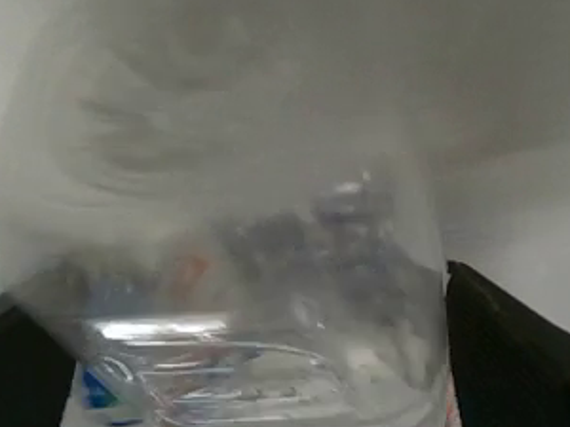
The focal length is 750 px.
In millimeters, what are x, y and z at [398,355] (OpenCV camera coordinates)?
(19, 24, 128)

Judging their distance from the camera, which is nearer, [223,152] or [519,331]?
[519,331]

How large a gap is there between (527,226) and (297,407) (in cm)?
8.7

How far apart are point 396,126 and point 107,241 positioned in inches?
2.62

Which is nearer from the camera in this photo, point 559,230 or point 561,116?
point 561,116

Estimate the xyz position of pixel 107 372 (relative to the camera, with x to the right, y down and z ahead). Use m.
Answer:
(-0.032, 0.028, 0.133)

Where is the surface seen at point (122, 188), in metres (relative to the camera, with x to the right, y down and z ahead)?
(-0.029, -0.005, 0.136)

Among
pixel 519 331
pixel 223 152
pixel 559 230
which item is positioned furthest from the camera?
pixel 559 230

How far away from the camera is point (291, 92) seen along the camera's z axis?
143 millimetres

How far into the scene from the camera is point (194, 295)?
0.123m

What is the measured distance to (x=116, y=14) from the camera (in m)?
0.138

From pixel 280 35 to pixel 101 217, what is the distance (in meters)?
0.047

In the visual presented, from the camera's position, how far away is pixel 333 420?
13.3cm

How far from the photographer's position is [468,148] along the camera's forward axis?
16.5cm

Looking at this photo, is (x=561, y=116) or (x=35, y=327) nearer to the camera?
(x=35, y=327)

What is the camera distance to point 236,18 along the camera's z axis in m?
0.138

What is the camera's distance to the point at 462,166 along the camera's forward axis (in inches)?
6.68

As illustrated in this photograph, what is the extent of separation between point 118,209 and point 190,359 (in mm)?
30

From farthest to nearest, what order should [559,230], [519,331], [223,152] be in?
[559,230], [223,152], [519,331]

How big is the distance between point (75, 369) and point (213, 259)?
0.128 ft

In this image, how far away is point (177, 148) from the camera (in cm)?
13.9

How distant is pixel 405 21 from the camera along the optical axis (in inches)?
5.39

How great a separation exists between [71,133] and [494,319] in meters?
0.085
